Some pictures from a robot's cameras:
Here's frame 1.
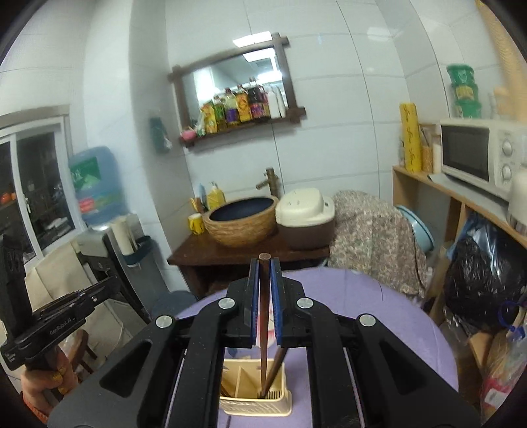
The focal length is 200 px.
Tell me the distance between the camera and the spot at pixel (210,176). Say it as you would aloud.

One hundred twenty-five centimetres.

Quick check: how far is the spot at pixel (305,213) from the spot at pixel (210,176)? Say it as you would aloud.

Seventy-six centimetres.

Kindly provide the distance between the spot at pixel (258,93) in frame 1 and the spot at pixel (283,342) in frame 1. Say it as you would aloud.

One hundred ten centimetres.

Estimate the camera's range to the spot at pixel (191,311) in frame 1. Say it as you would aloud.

Fifty-six centimetres.

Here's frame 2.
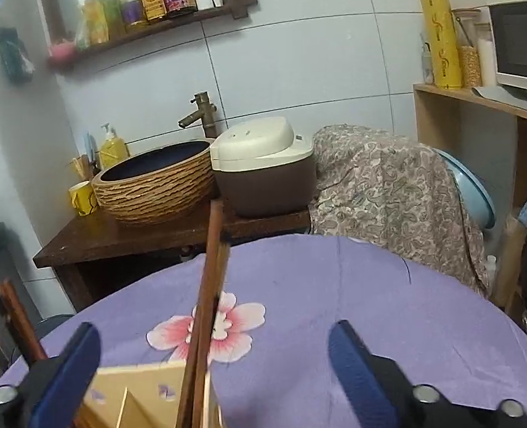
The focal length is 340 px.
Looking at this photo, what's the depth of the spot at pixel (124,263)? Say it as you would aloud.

One hundred sixteen centimetres.

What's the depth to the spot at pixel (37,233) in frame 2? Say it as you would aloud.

Eighty-eight centimetres.

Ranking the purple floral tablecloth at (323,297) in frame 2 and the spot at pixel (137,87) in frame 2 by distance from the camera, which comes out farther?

The spot at pixel (137,87) in frame 2.

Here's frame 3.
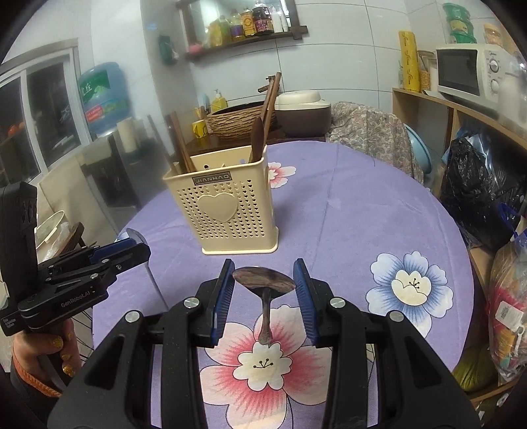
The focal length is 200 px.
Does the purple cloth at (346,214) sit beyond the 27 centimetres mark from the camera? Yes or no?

Yes.

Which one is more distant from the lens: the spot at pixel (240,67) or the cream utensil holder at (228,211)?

The spot at pixel (240,67).

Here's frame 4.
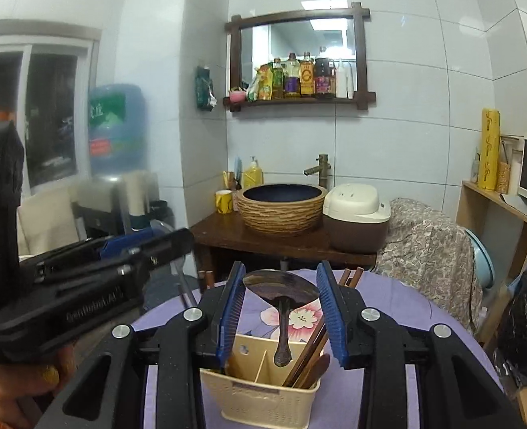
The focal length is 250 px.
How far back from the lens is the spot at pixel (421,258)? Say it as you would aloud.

Sixty-eight centimetres.

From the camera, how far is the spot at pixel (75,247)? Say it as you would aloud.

Fourteen centimetres.

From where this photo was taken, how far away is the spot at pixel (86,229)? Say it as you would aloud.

Ninety-nine centimetres.

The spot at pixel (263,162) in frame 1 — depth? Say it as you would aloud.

One hundred sixteen centimetres.

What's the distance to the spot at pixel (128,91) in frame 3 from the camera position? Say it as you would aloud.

Eighty-one centimetres.

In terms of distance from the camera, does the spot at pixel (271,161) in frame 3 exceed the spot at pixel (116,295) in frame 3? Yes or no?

Yes.

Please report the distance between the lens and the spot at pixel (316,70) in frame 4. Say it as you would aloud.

Ninety-seven centimetres.

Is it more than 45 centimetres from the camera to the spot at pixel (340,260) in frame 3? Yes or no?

No.

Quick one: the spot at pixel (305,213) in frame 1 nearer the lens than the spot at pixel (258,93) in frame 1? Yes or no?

Yes.

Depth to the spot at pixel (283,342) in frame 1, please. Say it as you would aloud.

Seven centimetres.

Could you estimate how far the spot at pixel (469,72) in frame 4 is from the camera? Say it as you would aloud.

Seventy-five centimetres.

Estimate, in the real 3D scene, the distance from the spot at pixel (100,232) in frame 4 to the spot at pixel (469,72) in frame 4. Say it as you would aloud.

One hundred ninety-five centimetres.

